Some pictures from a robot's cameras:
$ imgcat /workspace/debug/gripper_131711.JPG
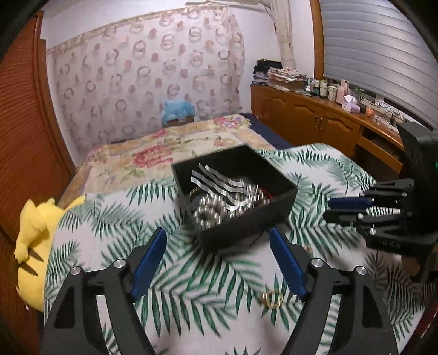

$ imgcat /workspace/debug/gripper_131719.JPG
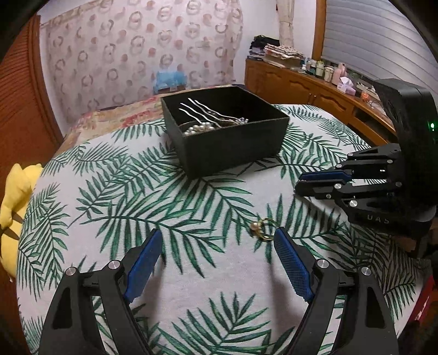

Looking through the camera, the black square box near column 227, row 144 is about 16.4 cm away.
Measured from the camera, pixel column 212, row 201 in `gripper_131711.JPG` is 21.4 cm away.
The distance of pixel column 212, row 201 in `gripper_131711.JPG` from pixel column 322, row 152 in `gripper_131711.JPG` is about 31.9 cm.
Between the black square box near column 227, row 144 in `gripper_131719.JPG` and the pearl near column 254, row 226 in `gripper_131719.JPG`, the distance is 8.3 cm.
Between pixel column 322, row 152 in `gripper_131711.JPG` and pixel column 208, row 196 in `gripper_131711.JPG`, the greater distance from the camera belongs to pixel column 322, row 152 in `gripper_131711.JPG`.
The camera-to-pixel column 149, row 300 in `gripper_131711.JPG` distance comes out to 14.4 cm.
